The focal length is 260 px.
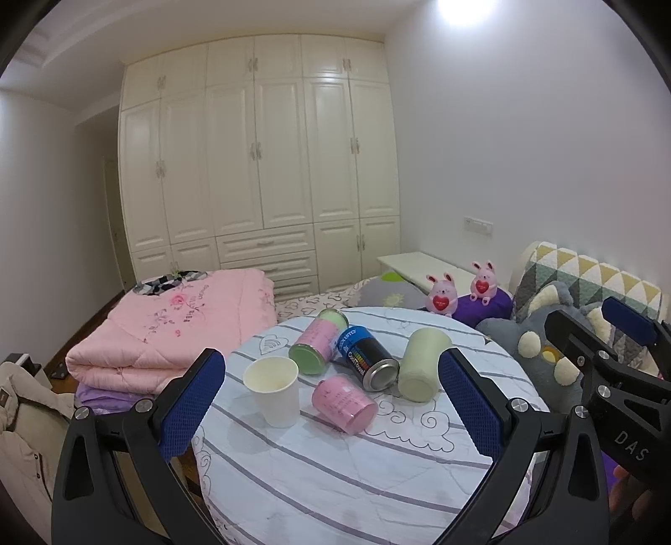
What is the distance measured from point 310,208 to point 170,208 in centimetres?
113.0

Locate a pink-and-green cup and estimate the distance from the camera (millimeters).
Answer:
(319, 341), 415 millimeters

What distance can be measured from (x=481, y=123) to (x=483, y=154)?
185mm

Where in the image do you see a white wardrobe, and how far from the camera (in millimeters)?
(260, 168), 1807 millimeters

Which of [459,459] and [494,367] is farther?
[494,367]

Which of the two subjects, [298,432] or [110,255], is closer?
[298,432]

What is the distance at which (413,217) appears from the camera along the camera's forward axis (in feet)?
6.562

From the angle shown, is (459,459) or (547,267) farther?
(547,267)

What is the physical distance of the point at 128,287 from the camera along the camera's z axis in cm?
288.0

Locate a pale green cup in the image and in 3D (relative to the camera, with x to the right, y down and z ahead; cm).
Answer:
[421,365], at (12.7, 12.5, 33.1)

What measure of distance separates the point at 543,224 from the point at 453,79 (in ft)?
3.449

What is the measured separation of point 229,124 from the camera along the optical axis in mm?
1626

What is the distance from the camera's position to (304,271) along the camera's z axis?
212.9 centimetres

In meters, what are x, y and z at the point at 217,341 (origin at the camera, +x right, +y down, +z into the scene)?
(-0.399, 0.232, 0.838)

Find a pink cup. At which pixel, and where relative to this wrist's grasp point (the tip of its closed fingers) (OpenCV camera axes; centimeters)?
(343, 403), offset (1.7, 12.1, 15.8)

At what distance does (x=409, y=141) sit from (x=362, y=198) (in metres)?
0.634

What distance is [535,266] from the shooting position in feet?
2.638

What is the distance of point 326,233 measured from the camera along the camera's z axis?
2.093 metres

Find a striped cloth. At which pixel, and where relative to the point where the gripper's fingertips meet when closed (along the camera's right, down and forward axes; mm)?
[336,474], offset (7, 192, 102)

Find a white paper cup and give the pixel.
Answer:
(275,391)

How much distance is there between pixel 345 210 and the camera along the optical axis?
208.3 centimetres

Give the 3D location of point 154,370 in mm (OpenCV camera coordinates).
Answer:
(-628, 338, 727)

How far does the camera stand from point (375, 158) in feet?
6.585
